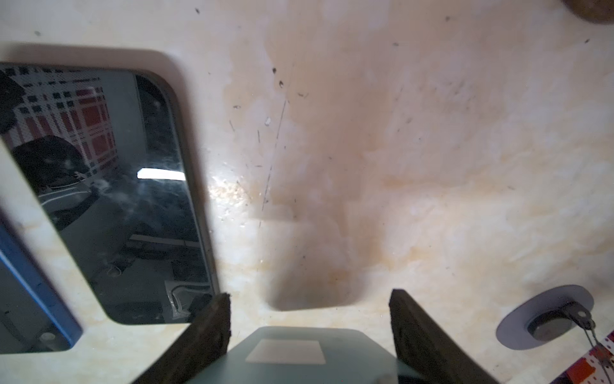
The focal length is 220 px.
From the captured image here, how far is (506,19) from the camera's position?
0.093 metres

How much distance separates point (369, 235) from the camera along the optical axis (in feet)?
0.452

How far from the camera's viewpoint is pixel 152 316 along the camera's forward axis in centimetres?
14.3

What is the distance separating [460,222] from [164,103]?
17.3 cm

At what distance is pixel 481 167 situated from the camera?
12.3 centimetres

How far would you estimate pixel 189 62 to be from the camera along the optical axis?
0.089 metres

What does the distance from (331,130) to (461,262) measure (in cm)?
13.5

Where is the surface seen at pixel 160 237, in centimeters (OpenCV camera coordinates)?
(-8.1, 2.5, 11.6)

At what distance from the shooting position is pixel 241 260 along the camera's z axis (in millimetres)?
138

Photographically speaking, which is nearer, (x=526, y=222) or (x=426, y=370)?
(x=426, y=370)

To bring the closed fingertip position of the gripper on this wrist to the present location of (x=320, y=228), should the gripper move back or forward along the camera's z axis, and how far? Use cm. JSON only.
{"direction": "forward", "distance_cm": 3.8}

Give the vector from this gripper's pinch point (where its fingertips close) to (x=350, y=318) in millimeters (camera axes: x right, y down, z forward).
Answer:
(33, 48, 79)

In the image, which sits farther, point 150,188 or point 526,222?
point 526,222

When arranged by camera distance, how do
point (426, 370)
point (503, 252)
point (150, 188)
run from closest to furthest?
point (426, 370)
point (150, 188)
point (503, 252)

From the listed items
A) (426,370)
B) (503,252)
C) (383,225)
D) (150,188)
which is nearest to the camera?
(426,370)

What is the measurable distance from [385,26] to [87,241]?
17.5 cm

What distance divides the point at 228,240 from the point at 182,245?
24mm

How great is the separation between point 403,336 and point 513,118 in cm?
11.6

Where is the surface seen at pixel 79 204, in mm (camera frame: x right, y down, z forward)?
(-111, 8, 103)

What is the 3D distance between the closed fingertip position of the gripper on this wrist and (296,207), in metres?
0.050

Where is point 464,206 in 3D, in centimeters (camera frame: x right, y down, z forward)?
(9.6, 1.1, 13.5)

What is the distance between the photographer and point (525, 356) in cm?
22.8

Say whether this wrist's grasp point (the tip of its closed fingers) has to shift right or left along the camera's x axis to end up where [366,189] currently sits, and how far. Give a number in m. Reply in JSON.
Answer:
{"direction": "right", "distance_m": 0.033}

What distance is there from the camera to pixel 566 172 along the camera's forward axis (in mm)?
130

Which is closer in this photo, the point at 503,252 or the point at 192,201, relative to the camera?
the point at 192,201

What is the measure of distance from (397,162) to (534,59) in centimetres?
7.4

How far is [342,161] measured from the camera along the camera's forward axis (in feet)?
0.376
